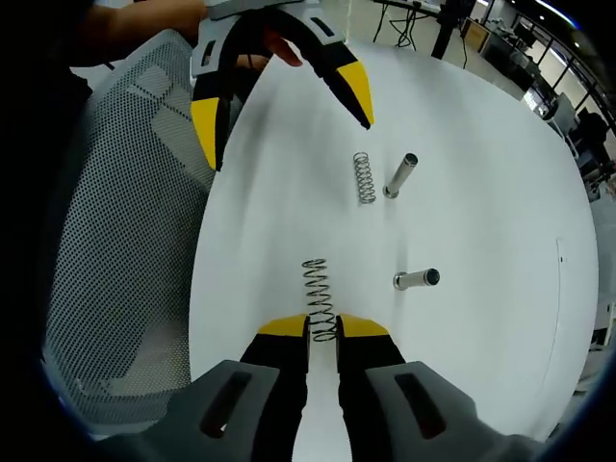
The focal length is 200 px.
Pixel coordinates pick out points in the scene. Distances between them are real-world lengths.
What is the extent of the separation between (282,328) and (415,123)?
0.913 feet

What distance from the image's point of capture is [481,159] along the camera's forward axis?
0.692 ft

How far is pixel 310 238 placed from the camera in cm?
18.3

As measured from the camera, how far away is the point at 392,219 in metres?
0.186

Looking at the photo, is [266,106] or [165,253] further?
[266,106]

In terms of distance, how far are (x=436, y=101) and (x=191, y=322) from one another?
1.488 ft

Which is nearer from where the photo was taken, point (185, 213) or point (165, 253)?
point (165, 253)

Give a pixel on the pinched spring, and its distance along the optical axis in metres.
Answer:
[319, 283], 0.170 metres

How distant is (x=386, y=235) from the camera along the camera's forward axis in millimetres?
182

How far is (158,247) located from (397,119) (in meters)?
0.329

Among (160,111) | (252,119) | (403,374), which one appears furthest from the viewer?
(252,119)

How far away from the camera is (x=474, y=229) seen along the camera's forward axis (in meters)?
0.180

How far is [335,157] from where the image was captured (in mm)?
209

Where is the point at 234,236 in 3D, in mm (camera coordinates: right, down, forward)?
(-78, 8, 186)

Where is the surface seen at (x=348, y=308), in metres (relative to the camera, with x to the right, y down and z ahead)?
(0.028, 0.068, 0.163)

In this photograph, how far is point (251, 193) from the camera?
0.654ft

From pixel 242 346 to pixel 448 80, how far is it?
55.5 cm

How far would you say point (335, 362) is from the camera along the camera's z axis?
0.148 meters
